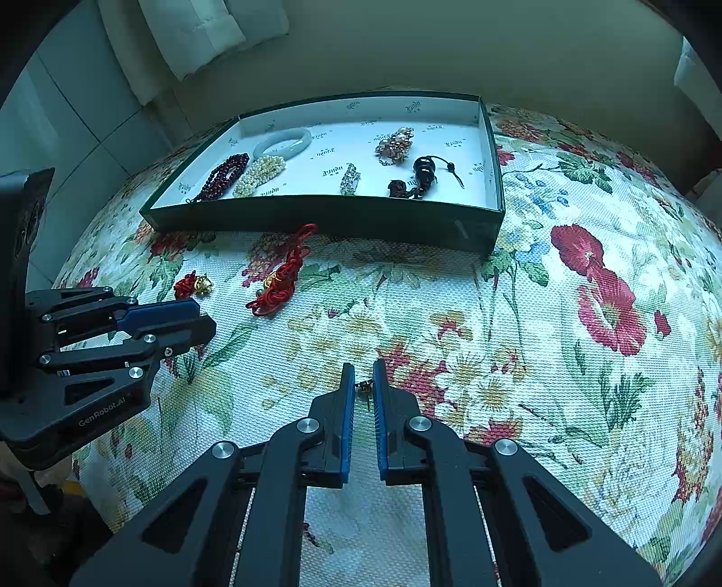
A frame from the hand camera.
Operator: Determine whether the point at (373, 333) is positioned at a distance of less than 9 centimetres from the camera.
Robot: Nope.
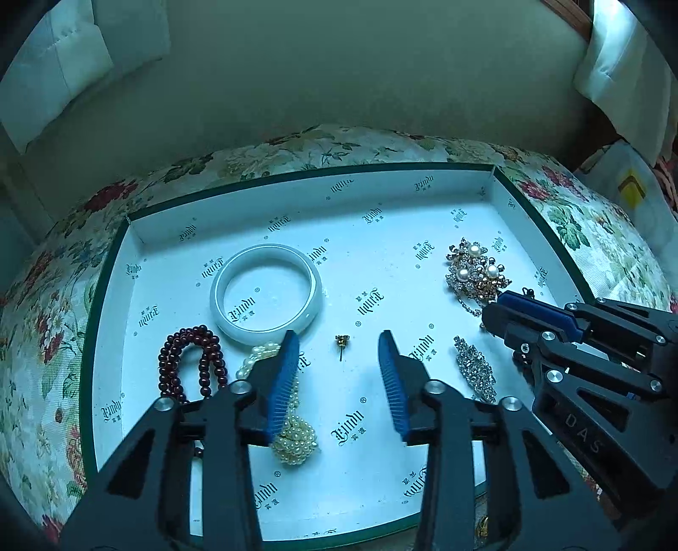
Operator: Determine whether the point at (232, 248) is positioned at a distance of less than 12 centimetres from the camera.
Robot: Nope.
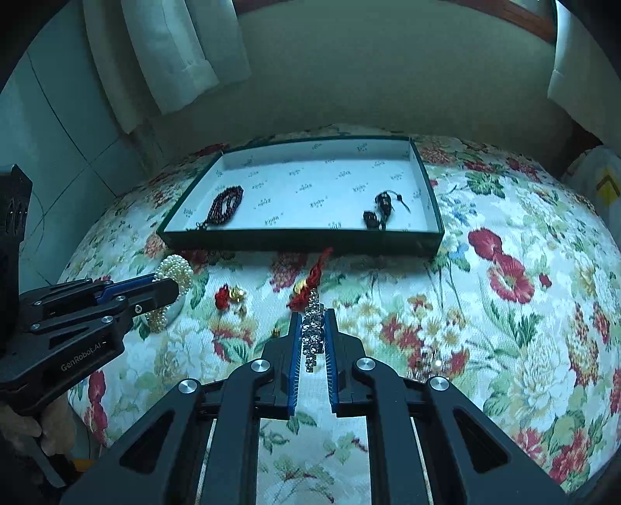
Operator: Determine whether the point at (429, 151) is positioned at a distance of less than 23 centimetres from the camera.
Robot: Nope.
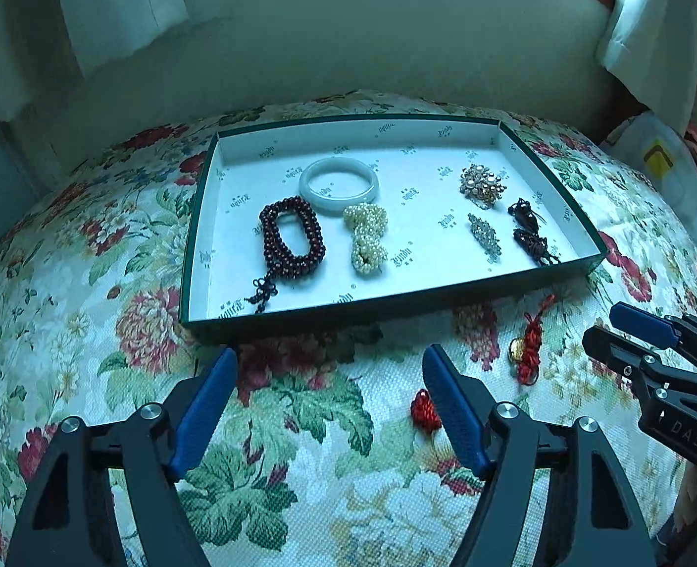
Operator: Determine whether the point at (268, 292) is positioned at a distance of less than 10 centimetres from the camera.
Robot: Nope.
